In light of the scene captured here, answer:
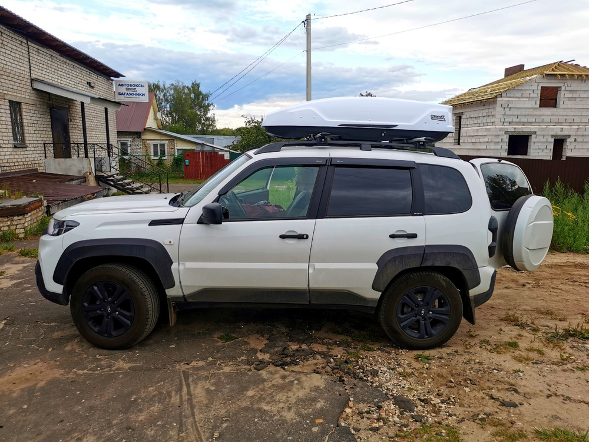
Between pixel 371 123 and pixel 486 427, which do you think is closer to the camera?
pixel 486 427

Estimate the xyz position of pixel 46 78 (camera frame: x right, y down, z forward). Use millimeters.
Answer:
(-9432, -5417, 16469)

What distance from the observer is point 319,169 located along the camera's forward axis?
3.98 metres

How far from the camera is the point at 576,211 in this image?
32.9 feet

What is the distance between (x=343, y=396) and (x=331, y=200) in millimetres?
1653

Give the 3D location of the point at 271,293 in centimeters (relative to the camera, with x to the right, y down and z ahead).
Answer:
(-21, 67, 396)

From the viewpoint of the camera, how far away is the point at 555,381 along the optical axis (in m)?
3.57

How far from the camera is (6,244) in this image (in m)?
7.96

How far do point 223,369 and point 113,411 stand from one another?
0.92 metres

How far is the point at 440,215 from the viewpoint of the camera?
3936 mm

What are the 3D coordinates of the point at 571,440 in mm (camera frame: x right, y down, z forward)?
(1782, 1411, 2781)

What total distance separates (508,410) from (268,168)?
2722mm

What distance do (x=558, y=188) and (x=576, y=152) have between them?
34.8ft

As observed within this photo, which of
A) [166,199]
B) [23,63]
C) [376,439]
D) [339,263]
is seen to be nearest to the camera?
[376,439]

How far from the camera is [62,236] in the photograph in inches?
152

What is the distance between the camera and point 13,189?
10945 mm

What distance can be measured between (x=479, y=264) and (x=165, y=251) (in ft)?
9.37

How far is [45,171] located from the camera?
1619 cm

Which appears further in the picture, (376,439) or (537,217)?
(537,217)

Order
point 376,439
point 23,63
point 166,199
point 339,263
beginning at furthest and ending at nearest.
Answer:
1. point 23,63
2. point 166,199
3. point 339,263
4. point 376,439

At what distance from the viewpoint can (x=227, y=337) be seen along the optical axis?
14.0 feet

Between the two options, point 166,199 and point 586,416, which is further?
point 166,199

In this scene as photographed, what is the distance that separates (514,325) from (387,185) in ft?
7.50
